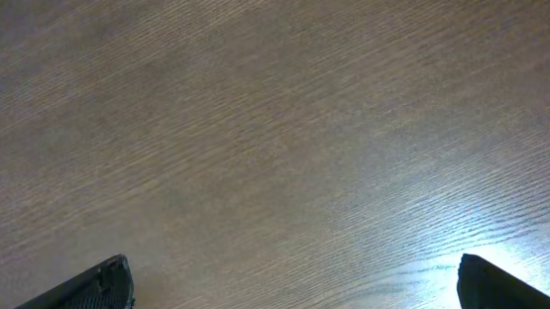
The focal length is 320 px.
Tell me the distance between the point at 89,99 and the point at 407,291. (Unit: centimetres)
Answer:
32.2 centimeters.
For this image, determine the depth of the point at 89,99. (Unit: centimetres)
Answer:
27.9 centimeters.
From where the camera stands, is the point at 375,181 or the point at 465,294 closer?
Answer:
The point at 465,294.
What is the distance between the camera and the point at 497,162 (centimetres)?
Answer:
26.5 centimeters.
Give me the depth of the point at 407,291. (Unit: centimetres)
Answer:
27.7 centimeters.
